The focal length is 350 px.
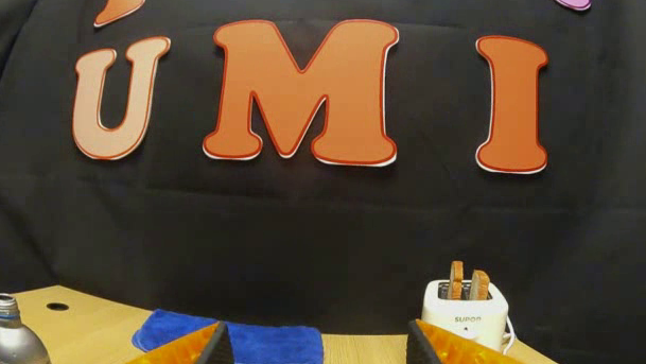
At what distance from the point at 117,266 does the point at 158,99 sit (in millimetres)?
429

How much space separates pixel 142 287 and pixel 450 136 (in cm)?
71.5

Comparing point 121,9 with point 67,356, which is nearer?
point 67,356

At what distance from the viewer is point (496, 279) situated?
22.41 inches

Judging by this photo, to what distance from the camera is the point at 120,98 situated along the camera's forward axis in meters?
0.622

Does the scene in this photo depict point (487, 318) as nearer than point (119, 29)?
Yes

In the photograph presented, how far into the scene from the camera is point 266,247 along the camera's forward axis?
1.995ft

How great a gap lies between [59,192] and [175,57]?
0.433m

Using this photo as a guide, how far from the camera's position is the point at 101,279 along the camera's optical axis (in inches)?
24.89

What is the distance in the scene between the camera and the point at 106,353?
40.1cm

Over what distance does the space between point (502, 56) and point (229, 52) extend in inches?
20.74

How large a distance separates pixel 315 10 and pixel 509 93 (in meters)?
0.416

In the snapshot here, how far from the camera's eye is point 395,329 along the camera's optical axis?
2.011 ft

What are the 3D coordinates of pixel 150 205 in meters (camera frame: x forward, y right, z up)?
(0.622, -0.351, -0.054)

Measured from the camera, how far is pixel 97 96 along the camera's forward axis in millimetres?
620

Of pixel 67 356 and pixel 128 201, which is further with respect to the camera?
pixel 128 201

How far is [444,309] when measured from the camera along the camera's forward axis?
39.3 cm

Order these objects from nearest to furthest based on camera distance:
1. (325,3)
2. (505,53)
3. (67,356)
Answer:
(67,356)
(505,53)
(325,3)

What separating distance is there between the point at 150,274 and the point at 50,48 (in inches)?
29.23

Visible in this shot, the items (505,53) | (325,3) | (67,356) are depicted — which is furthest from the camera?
(325,3)

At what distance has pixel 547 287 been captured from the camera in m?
0.546

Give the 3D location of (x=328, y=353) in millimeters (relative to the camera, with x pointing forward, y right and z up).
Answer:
(538, 11, -352)

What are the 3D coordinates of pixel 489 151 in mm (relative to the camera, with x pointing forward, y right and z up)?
(551, 299, 62)
